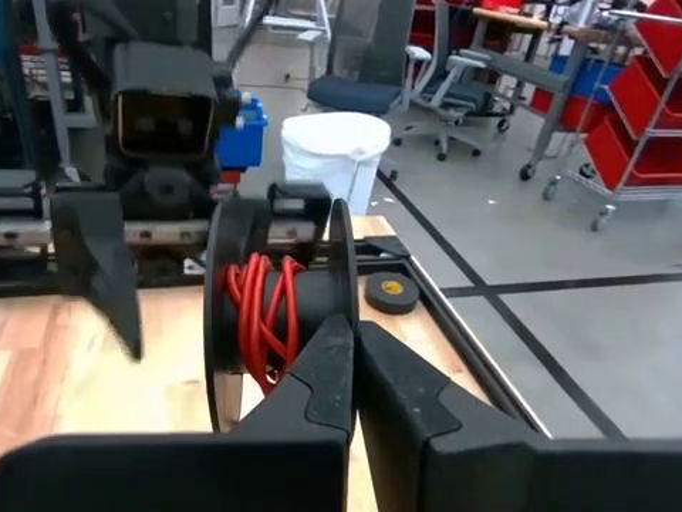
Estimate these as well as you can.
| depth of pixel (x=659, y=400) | 1.71 metres |
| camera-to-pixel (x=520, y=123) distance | 4.49 metres |
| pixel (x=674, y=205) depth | 3.34 metres |
